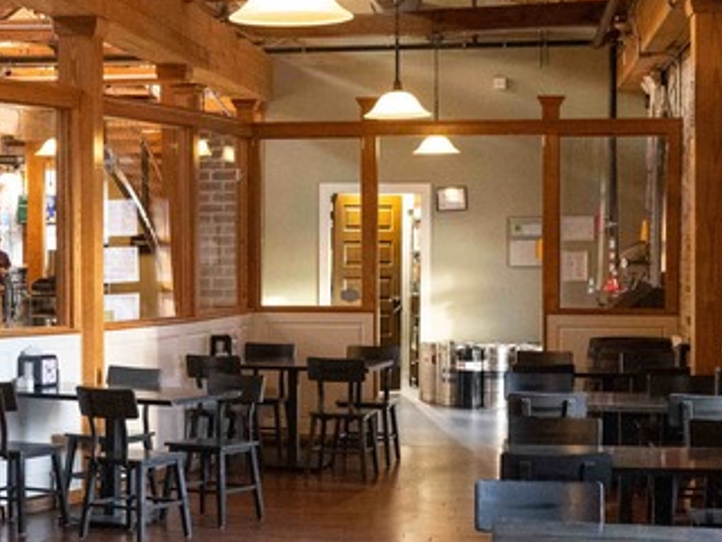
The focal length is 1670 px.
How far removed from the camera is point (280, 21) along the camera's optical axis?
631 cm

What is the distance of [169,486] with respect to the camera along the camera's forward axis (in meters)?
10.4

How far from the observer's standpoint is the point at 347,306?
12.9 m

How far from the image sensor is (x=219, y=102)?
17762mm

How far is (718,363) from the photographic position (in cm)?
1053

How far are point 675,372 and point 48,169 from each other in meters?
6.88

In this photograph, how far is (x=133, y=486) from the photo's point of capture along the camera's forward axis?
9.05 metres

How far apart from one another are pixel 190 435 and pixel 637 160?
246 inches

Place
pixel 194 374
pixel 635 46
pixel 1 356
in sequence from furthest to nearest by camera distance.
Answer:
pixel 635 46 > pixel 194 374 > pixel 1 356

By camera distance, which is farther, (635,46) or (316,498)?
(635,46)

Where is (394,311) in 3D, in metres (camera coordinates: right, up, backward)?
(0.34, -0.41, -17.20)

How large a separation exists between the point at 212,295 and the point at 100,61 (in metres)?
3.59

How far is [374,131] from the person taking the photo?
12.7 meters

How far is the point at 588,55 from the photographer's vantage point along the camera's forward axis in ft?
53.7

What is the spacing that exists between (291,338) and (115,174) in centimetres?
186

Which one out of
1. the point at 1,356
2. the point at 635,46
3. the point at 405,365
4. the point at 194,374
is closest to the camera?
the point at 1,356

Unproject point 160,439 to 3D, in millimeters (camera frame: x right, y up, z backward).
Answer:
(-1369, -1157, -11367)

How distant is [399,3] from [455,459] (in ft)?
12.7

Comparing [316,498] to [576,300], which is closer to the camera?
[316,498]

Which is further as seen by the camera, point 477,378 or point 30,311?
point 477,378

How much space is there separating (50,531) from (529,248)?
8.19 m

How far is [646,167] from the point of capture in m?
15.8

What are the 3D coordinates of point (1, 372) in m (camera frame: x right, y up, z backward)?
(-2.03, -0.57, -9.29)
